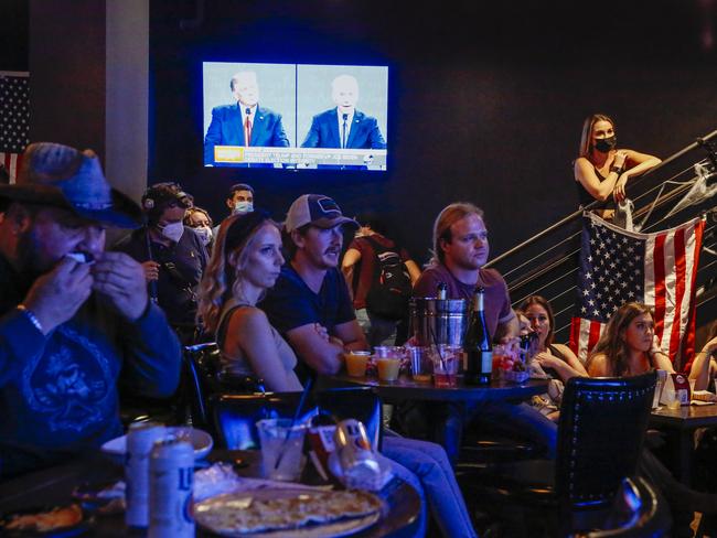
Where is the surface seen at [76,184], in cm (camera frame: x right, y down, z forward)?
(-68, -21, 229)

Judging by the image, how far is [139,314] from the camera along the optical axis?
2.29m

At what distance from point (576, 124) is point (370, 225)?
2367 mm

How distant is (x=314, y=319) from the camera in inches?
153

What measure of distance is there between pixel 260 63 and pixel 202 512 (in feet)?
24.2

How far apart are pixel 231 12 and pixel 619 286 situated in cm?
452

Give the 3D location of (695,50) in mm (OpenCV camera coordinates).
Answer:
(3190, -2072, 8914)

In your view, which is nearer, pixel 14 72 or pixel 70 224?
pixel 70 224

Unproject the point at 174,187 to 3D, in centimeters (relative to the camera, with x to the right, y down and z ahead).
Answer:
(-106, -47, 544)

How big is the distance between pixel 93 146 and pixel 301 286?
1.67m

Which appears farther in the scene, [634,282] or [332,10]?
[332,10]

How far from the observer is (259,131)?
8617mm

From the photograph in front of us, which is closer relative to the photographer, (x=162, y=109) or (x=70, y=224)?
(x=70, y=224)

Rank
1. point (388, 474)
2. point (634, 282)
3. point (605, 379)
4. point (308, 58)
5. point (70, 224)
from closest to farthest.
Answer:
point (388, 474)
point (70, 224)
point (605, 379)
point (634, 282)
point (308, 58)

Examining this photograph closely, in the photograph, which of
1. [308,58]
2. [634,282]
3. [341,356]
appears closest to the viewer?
[341,356]

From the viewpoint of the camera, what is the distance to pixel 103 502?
175 centimetres

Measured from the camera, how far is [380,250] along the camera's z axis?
7.57 metres

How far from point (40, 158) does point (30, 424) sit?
26.0 inches

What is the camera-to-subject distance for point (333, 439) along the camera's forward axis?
6.49 ft

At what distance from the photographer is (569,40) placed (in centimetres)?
894

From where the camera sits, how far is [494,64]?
893 centimetres

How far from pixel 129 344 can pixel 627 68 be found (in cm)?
756

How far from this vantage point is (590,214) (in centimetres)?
679
